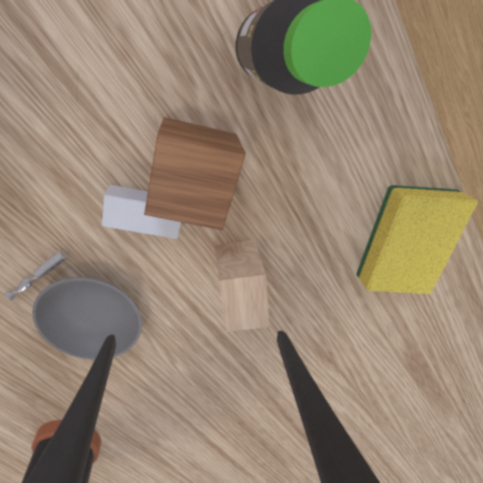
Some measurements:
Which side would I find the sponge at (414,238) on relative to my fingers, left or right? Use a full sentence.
The sponge at (414,238) is positioned to the gripper's right.

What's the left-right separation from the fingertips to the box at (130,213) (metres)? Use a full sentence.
The left/right gap between the gripper fingers and the box at (130,213) measures 0.051 m to the left.

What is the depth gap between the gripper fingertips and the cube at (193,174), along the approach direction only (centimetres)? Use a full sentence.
In the pointing direction, the distance still to close between the jaws and the cube at (193,174) is 14.2 cm.

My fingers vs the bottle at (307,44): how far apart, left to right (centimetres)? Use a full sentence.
With respect to the gripper tips, the lateral displacement of the bottle at (307,44) is 4.3 cm to the right.

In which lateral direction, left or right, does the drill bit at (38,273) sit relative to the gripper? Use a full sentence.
The lateral correction needed for the drill bit at (38,273) is to the left.

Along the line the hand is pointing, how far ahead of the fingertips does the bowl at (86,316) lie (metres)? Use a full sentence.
The fingertips would come level with the bowl at (86,316) after a forward move of 0.204 m.

